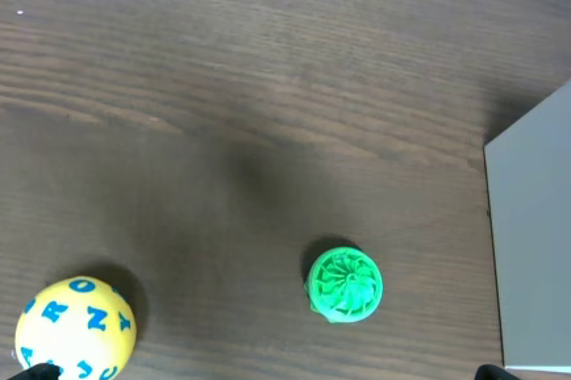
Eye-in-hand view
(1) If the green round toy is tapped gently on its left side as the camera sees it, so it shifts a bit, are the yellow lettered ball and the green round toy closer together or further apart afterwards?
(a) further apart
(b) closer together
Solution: a
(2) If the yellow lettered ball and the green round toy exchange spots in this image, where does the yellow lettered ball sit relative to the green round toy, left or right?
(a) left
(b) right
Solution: b
